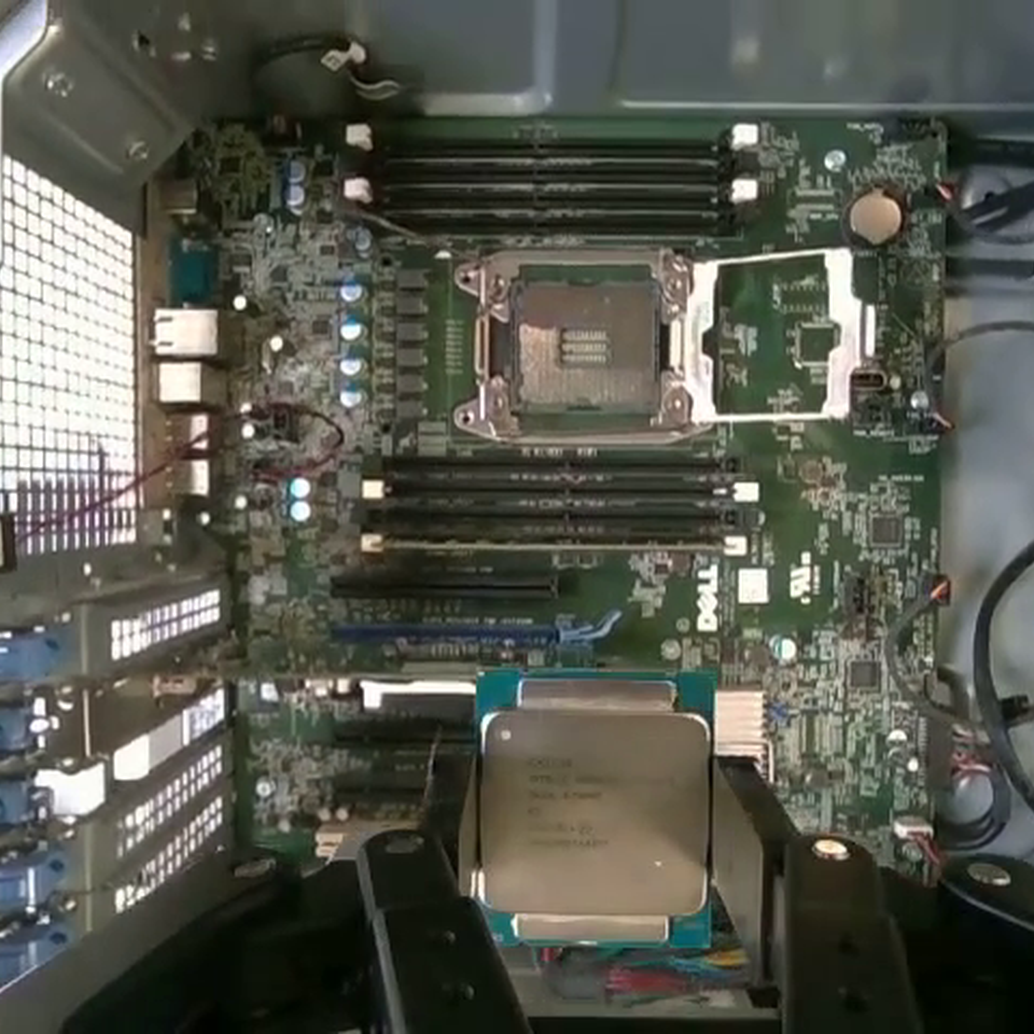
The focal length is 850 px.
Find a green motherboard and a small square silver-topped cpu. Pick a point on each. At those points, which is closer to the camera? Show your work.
Green motherboard: at (578, 382), depth ≈ 33.8 cm
Small square silver-topped cpu: at (593, 795), depth ≈ 15.8 cm
Comparison: 15.8 < 33.8
Closer to the camera: small square silver-topped cpu
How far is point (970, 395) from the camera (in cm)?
35.4
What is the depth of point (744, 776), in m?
0.15
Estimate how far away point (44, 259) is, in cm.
25.0
